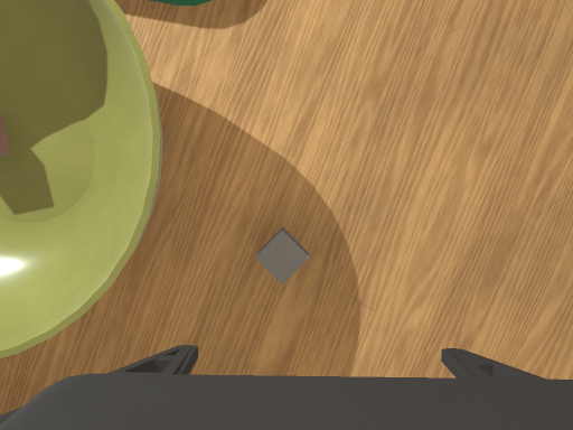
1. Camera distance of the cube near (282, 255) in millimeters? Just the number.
187
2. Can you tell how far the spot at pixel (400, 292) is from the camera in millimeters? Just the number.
208
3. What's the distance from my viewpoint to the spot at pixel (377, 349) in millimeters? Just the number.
210
